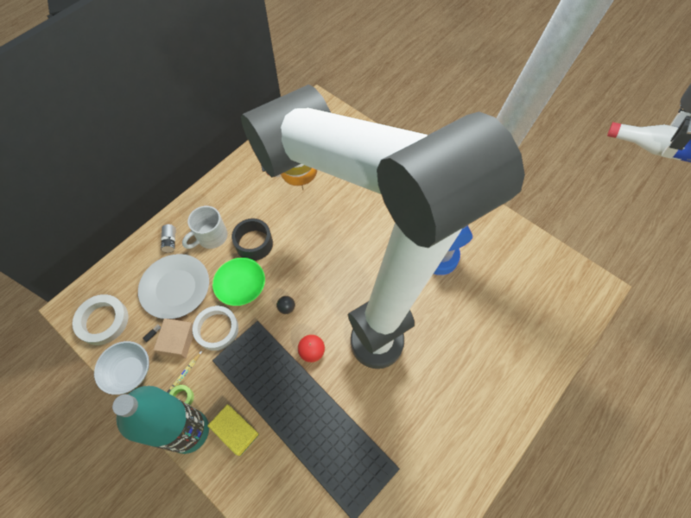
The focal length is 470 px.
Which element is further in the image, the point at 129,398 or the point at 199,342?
the point at 199,342

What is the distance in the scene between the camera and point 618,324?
1855 mm

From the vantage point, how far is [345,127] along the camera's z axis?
1.666ft

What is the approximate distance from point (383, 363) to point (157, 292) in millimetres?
551

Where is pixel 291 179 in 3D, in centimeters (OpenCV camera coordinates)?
(-10.1, -14.9, 87.7)

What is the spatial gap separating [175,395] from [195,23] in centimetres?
90.4

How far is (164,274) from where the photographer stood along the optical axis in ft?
3.69

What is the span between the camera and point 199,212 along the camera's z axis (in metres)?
1.14

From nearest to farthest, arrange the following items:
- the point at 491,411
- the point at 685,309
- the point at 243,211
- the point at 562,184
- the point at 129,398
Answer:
the point at 129,398
the point at 491,411
the point at 243,211
the point at 685,309
the point at 562,184

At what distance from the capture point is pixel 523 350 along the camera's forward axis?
1040 millimetres

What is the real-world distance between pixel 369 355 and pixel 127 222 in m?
0.88

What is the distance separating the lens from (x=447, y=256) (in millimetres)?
1080

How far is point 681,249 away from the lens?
2002mm

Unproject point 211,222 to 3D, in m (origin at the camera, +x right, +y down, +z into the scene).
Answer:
(-0.339, -0.093, 1.187)

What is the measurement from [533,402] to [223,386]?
0.66 metres

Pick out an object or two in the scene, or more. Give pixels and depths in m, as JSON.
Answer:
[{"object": "bottle", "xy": [650, 138], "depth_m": 0.954}, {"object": "ball", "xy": [285, 305], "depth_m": 1.048}]

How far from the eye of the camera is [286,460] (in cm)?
94.2

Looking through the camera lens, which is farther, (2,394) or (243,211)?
(2,394)
